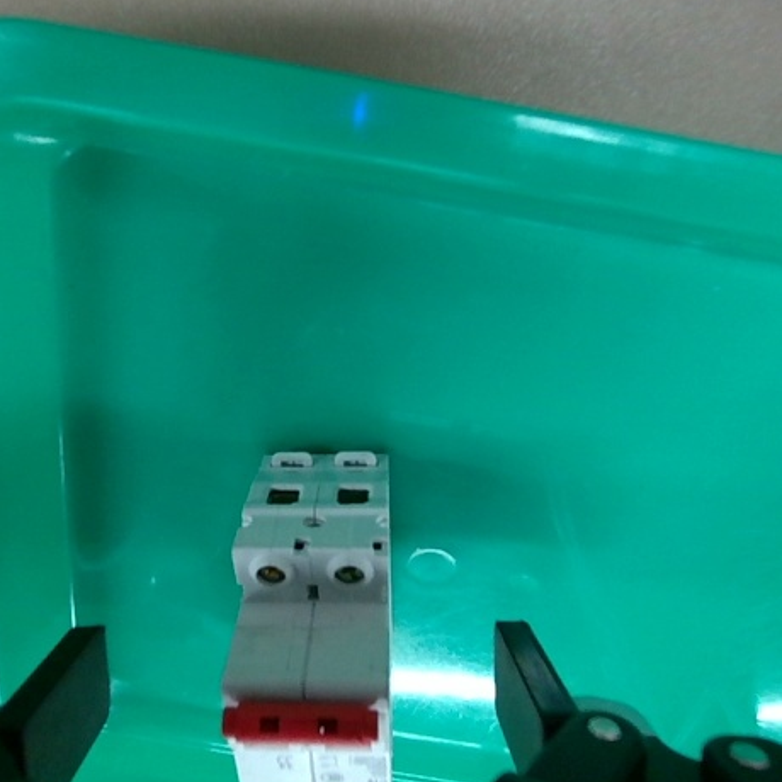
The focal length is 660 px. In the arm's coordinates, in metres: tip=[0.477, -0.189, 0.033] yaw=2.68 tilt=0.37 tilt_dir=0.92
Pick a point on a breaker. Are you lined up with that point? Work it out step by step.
Breaker: at (311, 650)
Where the gripper would land: (300, 634)
Offset right in the image ≈ 0.006 m
Offset up in the image ≈ 0.017 m (as if seen from straight overhead; perspective puts the point's pixel below the landing spot)
Image right, in the arm's axes = (cos(yaw), sin(yaw)) = (cos(2.68), sin(2.68)) = (-0.895, 0.445)
Image up, in the arm's axes = (-sin(yaw), cos(yaw)) = (-0.445, -0.895)
Move = offset right × image right + offset up × image up = 0.006 × (-0.895, 0.445) + 0.017 × (-0.445, -0.895) = (-0.013, -0.013) m
New position = tip + move = (0.477, -0.189) + (-0.013, -0.013) = (0.464, -0.202) m
Length of the move = √((-0.013)² + (-0.013)²) = 0.018 m
Lined up (within 0.02 m)? 0.018 < 0.02, so yes
